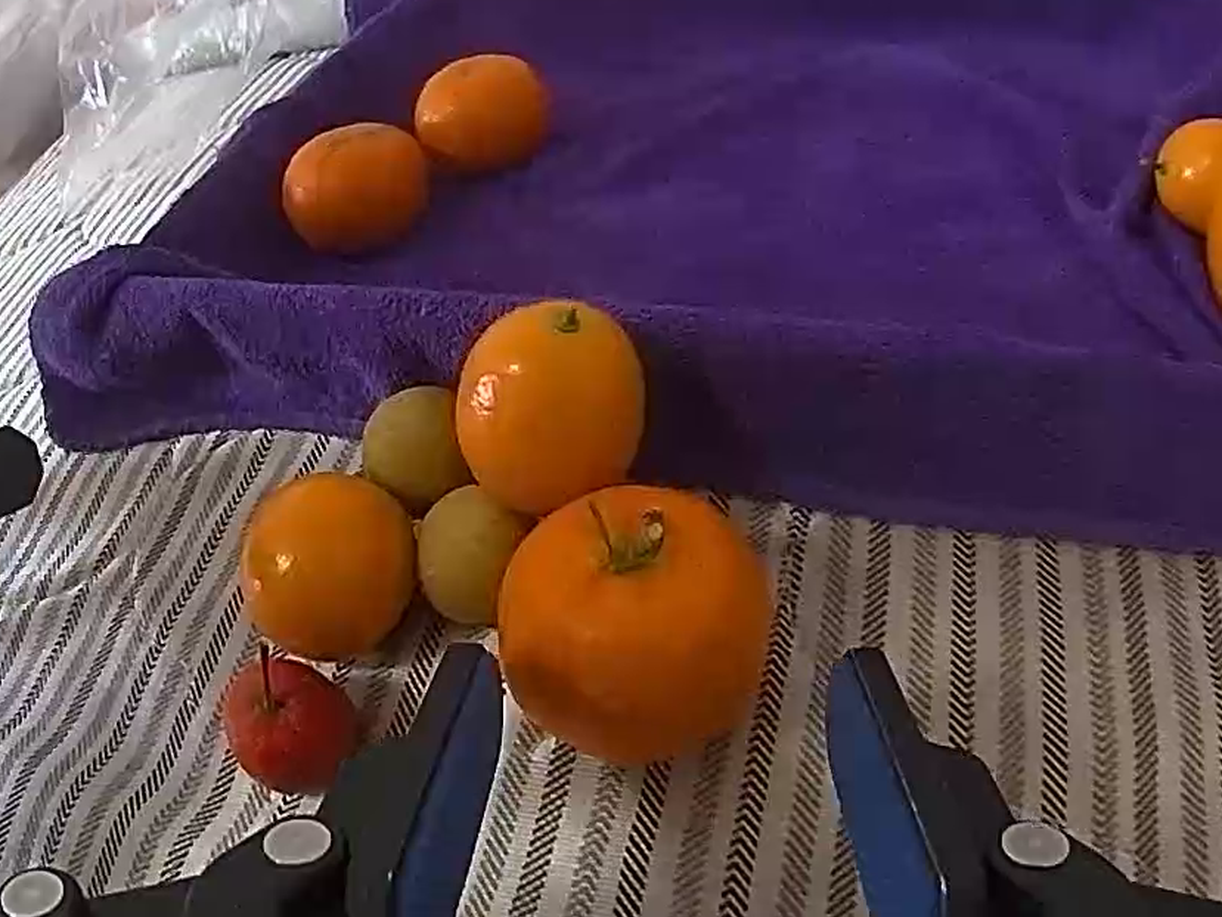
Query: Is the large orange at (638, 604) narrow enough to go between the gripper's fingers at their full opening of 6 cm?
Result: yes
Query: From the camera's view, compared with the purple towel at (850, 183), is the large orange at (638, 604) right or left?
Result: left
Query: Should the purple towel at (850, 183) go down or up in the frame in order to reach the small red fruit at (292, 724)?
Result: down
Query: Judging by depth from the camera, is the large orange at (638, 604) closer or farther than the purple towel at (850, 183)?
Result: closer
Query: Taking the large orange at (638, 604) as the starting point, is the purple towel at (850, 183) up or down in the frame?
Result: up
